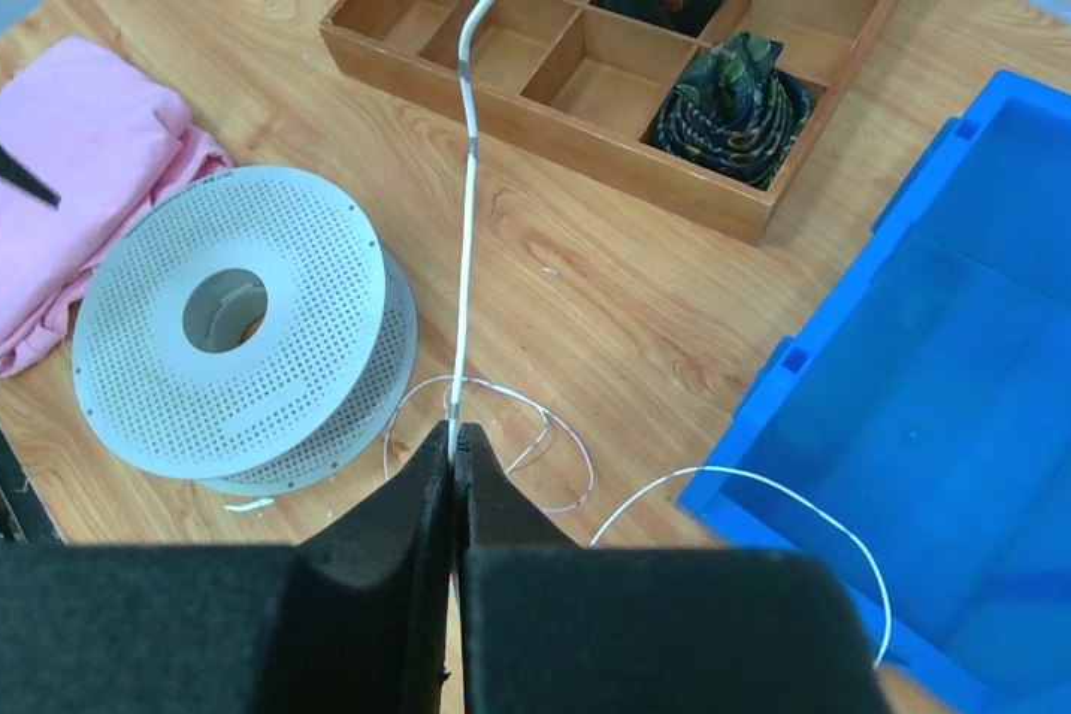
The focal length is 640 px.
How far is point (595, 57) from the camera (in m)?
0.465
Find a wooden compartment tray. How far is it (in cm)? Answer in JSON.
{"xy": [577, 67], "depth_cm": 46.4}
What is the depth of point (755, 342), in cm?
37.9
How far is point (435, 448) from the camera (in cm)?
12.5
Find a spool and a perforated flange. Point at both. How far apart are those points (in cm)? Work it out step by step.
Spool: pixel (269, 245), depth: about 38.6 cm
Perforated flange: pixel (353, 426), depth: about 37.4 cm
Difference in the image plane: about 12.0 cm
Depth difference = 38.6 - 37.4 = 1.2 cm
Straight-line distance = sqrt(difference in the image plane^2 + depth difference^2) = sqrt(12.0^2 + 1.2^2) = 12.1 cm
